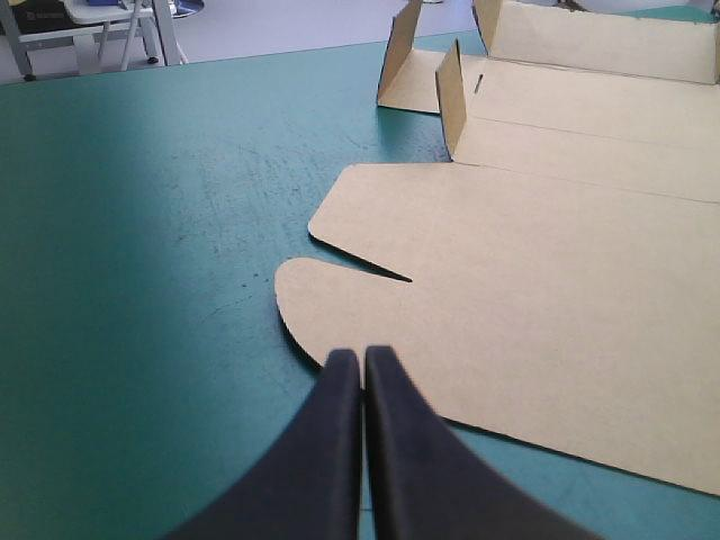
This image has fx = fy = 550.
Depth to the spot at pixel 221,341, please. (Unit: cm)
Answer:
36.2 cm or so.
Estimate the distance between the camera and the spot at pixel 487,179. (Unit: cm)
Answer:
I'd say 51.5 cm.
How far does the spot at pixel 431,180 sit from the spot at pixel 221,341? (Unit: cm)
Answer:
About 24.9 cm, straight-line.
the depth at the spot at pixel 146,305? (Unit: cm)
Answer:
Depth: 38.6 cm.
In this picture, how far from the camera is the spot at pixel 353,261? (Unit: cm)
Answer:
Roughly 42.4 cm.
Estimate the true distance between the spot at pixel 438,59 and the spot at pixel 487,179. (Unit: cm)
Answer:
roughly 28.8 cm
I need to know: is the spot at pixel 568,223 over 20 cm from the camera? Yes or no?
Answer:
yes
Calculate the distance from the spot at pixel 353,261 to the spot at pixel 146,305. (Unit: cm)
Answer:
~15.0 cm
